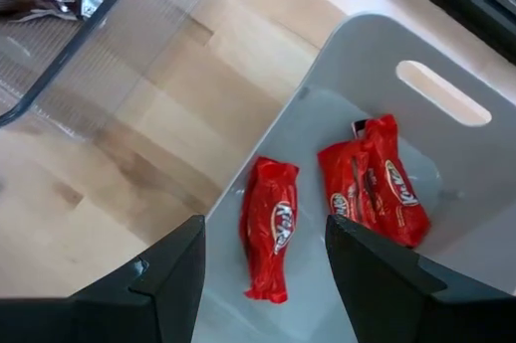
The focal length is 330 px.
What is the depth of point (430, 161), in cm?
22.4
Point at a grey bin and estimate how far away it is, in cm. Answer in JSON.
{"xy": [486, 170], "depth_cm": 18.8}
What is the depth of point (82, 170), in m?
0.214
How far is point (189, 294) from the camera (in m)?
0.082
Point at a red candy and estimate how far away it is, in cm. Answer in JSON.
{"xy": [269, 205], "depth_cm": 19.7}
